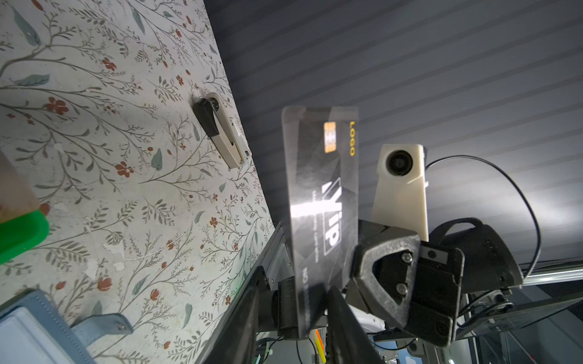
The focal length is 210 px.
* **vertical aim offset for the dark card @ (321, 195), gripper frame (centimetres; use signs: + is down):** -4.8
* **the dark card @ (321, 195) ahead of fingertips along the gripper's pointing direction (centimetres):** 0.6
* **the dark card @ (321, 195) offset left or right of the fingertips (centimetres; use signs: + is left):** -1.2
